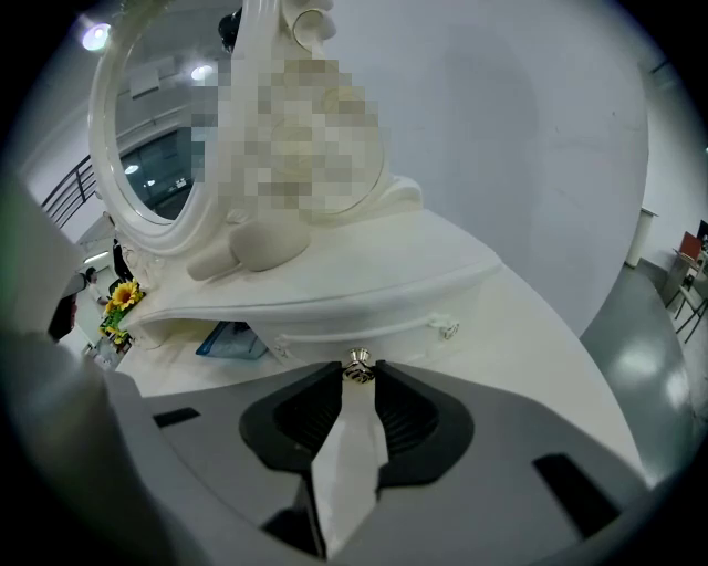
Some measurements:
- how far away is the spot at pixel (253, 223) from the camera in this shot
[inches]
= 4.6
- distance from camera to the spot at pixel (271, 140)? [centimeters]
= 13.3
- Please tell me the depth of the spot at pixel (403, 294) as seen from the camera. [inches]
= 3.1
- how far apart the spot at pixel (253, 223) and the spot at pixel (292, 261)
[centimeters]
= 4.4
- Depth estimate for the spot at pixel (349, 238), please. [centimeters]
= 14.8
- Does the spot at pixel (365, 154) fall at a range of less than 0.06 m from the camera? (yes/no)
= no
